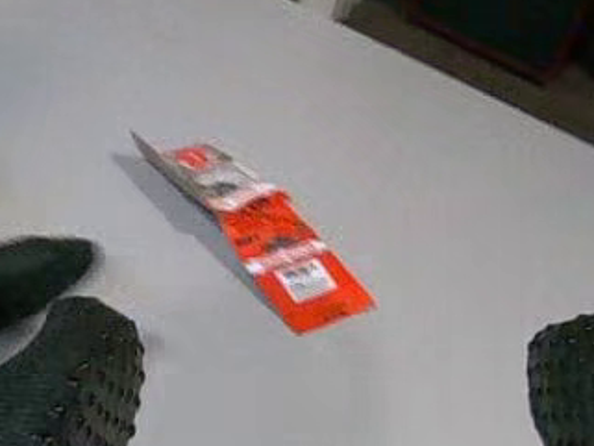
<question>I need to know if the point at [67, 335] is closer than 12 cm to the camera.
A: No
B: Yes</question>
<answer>B</answer>
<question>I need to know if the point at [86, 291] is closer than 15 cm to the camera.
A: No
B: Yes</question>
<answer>A</answer>
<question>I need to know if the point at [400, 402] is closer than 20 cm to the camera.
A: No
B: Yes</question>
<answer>A</answer>
